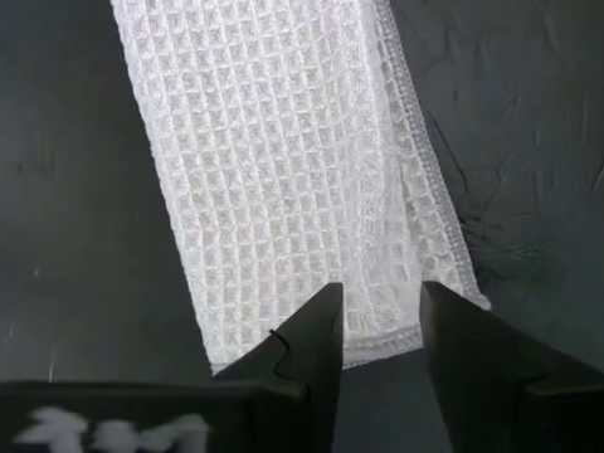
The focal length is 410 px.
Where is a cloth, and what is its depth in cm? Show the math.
Location: (305, 189)
Edges: (167, 201), (424, 130)
Apparent size = sqrt((424 - 167)^2 + (201 - 130)^2) = 267 px
Physical size ≈ 10.4 cm
Depth = focal length * physical size / apparent size = 410 * 10.4 / 267 = 16.0 cm
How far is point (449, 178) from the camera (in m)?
0.16
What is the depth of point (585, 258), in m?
0.15
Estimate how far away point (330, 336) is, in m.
0.07
